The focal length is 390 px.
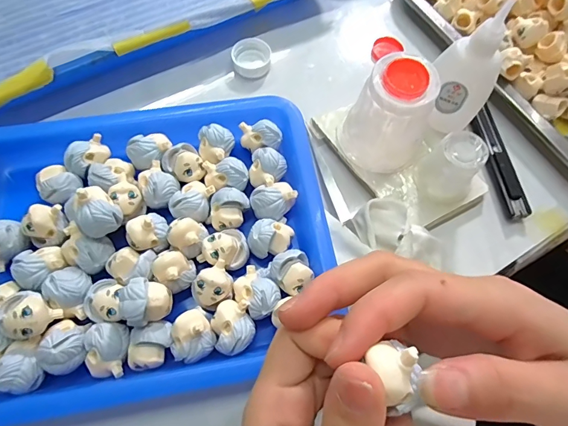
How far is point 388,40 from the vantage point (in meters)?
0.321

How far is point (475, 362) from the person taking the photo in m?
0.134

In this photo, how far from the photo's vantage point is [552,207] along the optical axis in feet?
0.896

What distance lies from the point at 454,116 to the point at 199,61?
197mm

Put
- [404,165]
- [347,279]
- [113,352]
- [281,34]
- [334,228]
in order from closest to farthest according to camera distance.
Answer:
[347,279] → [113,352] → [334,228] → [404,165] → [281,34]

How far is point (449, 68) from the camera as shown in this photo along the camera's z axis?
25.1 cm

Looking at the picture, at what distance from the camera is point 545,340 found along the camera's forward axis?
0.139m

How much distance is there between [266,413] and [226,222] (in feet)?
0.389

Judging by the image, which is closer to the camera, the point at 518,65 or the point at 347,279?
the point at 347,279

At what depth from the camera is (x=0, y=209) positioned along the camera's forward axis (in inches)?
10.00

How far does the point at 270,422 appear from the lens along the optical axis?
145 mm

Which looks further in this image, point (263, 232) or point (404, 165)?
point (404, 165)

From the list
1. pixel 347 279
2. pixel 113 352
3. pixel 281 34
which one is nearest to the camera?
pixel 347 279

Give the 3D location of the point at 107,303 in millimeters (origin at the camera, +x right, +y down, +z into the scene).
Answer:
(-95, 49, 210)

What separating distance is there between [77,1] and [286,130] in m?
0.218

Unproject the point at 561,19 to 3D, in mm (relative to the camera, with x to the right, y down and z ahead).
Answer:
(206, -144, 292)

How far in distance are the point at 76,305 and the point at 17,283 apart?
3.9cm

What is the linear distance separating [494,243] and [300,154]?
14.4 cm

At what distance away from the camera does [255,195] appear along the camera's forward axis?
9.47 inches

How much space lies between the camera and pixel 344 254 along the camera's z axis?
9.47 inches

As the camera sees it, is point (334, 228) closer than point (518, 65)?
Yes

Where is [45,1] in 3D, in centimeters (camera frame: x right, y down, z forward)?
(-19.6, -17.4, 32.2)

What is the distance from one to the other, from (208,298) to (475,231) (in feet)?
0.598
